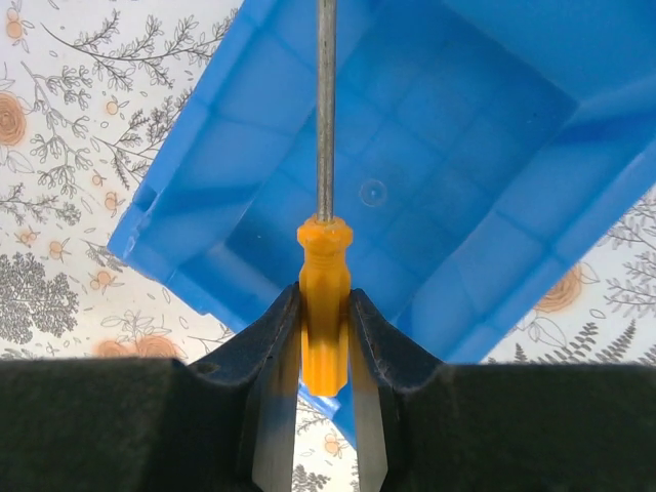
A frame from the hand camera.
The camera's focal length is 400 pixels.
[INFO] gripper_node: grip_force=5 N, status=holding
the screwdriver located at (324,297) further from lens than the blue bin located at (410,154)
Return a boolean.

false

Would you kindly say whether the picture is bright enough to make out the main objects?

Yes, the scene is well lit and the main objects are easy to make out.

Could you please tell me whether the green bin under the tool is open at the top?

The bin is blue, not green, and it is open.

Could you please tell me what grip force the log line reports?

5 N

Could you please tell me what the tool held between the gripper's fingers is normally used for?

It looks like a screwdriver, which is normally used for tightening or loosening screws.

